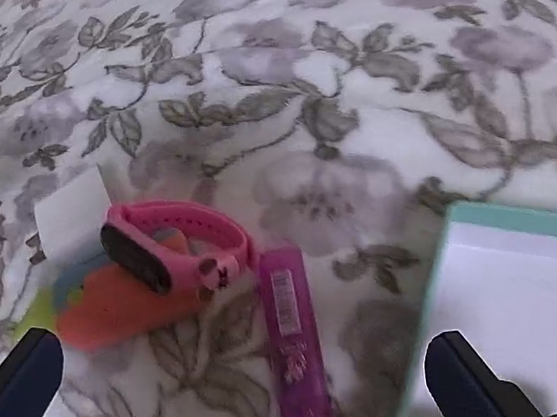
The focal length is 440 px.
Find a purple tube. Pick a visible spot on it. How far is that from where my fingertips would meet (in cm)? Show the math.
Where the fingertips would meet: pixel (243, 324), depth ≈ 12.9 cm
Purple tube: pixel (297, 359), depth ≈ 15.9 cm
Ahead = object depth - fingertip depth = 15.9 - 12.9 = 3.0 cm
Right of the fingertips ≈ 2.1 cm
Down from the fingertips ≈ 2.3 cm
Distance = √(ahead² + right² + down²) = √(3.0² + 2.1² + 2.3²) = 4.3 cm
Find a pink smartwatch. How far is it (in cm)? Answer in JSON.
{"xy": [131, 247], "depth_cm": 17.1}
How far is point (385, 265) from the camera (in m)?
0.179
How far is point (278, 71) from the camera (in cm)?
24.8
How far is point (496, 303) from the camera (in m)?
0.154
